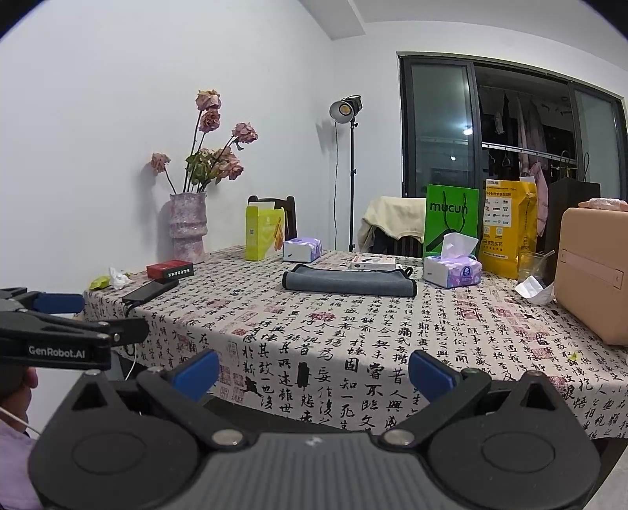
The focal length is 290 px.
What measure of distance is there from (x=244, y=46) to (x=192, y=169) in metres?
0.865

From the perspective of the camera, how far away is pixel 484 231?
32.74 inches

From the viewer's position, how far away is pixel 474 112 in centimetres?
187.0

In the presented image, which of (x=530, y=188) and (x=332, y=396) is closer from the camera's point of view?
(x=332, y=396)

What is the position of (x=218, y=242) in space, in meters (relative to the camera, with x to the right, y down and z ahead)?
(-0.424, -0.171, 1.202)

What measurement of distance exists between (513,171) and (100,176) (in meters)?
3.677

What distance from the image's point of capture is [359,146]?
87.34 inches

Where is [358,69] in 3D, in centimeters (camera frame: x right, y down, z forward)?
(37.1, -187.0, 204.4)

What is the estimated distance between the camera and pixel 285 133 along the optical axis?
5.239 feet

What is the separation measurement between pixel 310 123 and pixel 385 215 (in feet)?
2.874

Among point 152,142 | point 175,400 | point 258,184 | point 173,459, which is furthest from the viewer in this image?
point 258,184

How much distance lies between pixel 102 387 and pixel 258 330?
1.274 ft

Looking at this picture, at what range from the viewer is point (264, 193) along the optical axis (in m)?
1.487

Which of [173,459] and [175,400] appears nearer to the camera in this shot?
[173,459]

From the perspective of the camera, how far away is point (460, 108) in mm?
1933

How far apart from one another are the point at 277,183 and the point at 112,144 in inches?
41.07

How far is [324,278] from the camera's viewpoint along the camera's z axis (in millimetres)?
639

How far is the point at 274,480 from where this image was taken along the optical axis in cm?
4.2

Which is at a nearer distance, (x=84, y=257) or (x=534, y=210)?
(x=84, y=257)

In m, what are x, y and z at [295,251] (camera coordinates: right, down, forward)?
(-0.067, -0.099, 0.938)

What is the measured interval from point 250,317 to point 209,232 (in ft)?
2.505

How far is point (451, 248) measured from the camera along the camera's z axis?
69.4 cm

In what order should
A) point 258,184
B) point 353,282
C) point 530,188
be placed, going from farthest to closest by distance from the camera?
1. point 258,184
2. point 530,188
3. point 353,282
